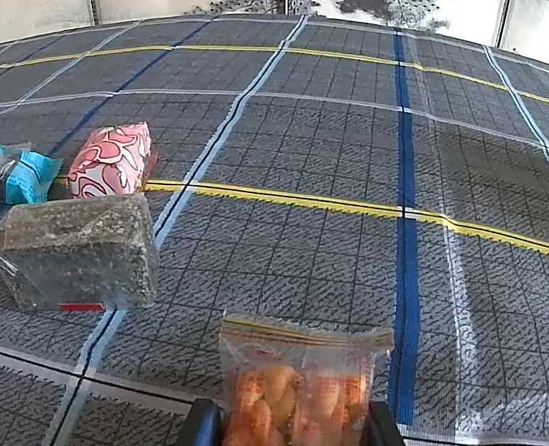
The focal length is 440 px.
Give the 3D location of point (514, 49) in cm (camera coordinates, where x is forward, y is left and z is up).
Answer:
(86.4, -55.4, 43.6)

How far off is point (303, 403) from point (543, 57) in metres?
1.08

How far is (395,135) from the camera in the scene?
250 mm

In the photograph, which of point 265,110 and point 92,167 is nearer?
point 92,167

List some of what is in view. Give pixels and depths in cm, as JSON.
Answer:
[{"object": "small blue candy", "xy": [23, 177], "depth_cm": 19.6}, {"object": "dark sesame block", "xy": [77, 253], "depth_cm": 13.3}, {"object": "plaid tablecloth", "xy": [507, 247], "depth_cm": 17.7}, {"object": "pink wrapped sweet", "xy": [111, 161], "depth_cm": 18.7}]

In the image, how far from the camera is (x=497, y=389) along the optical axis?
0.402 ft

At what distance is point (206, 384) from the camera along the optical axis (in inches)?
5.06

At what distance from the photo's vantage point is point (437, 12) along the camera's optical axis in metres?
0.84

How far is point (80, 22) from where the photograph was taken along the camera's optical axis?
972 millimetres

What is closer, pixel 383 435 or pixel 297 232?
pixel 383 435

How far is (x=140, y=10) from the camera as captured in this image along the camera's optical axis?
3.089 feet

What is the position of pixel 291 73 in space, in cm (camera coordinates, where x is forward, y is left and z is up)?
(32.3, -1.2, 11.7)

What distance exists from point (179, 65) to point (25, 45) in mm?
313

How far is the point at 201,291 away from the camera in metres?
0.16

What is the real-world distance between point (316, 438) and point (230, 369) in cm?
3.3

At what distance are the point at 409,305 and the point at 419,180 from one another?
0.276 feet

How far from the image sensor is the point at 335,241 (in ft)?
0.58

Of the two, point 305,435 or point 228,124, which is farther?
point 228,124
